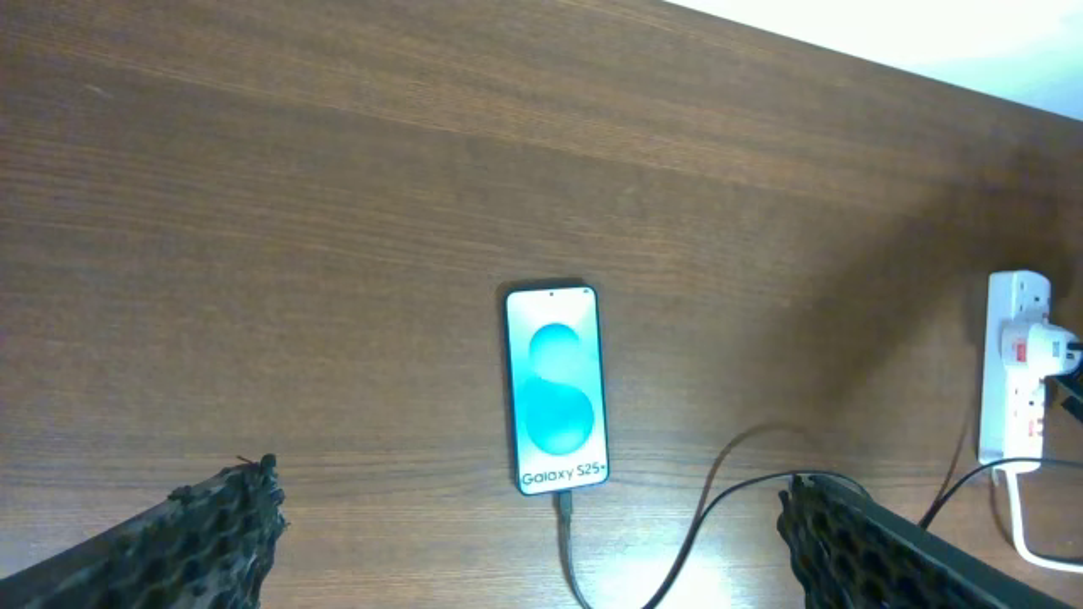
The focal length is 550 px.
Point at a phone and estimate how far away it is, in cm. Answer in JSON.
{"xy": [550, 313], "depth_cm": 42.7}
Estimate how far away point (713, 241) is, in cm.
48.6
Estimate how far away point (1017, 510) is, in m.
0.582
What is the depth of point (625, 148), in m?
0.463
